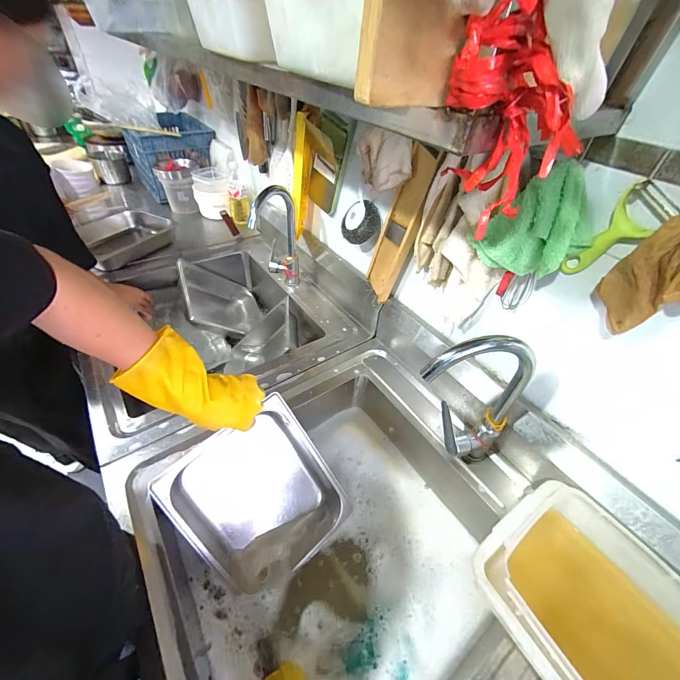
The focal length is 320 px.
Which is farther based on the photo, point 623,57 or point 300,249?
point 300,249

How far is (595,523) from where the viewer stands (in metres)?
0.490

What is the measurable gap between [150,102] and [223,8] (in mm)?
1260

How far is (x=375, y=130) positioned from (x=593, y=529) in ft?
2.416

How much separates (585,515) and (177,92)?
1.772 m

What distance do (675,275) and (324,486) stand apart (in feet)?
2.180

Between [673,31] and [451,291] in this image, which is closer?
[673,31]

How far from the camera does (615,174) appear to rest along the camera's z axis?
1.258 feet

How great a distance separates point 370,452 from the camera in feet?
2.578

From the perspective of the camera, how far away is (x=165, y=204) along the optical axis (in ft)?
4.382

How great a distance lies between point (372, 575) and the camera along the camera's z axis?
61.4cm

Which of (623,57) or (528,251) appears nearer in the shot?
(623,57)

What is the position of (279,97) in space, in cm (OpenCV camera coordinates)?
(-14.5, -58.3, 76.4)

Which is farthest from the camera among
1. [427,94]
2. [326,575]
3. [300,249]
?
[300,249]

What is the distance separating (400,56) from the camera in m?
0.201

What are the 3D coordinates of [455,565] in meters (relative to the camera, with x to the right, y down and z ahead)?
(0.226, 0.440, 0.621)

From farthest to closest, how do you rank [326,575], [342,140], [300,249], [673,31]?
[300,249] → [342,140] → [326,575] → [673,31]

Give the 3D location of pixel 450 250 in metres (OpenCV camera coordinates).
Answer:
(0.184, -0.149, 0.530)

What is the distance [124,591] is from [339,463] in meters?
0.468

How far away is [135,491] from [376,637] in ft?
1.595

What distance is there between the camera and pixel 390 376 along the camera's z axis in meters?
0.790

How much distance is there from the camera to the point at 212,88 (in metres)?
1.050

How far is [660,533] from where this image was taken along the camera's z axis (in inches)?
17.59
